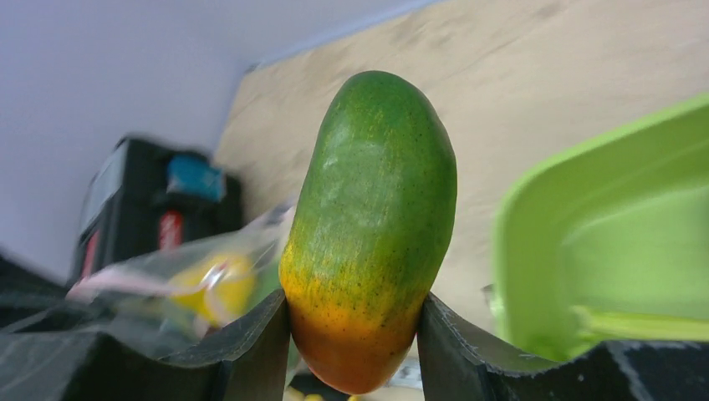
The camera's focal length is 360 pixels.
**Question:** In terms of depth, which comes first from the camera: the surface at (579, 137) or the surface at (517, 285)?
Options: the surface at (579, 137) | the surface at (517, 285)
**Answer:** the surface at (517, 285)

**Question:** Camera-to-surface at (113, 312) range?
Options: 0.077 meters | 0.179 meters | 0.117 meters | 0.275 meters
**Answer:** 0.275 meters

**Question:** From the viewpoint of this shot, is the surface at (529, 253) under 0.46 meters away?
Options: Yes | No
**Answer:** Yes

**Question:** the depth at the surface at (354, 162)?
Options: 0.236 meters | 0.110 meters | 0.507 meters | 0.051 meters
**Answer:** 0.110 meters

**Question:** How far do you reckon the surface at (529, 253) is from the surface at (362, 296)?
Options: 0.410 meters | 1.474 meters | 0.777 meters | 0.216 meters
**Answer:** 0.216 meters

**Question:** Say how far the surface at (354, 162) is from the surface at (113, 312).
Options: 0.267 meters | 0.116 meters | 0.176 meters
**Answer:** 0.267 meters

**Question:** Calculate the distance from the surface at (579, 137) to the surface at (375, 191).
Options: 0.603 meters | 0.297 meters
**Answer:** 0.297 meters

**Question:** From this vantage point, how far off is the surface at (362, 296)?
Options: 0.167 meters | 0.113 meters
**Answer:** 0.113 meters

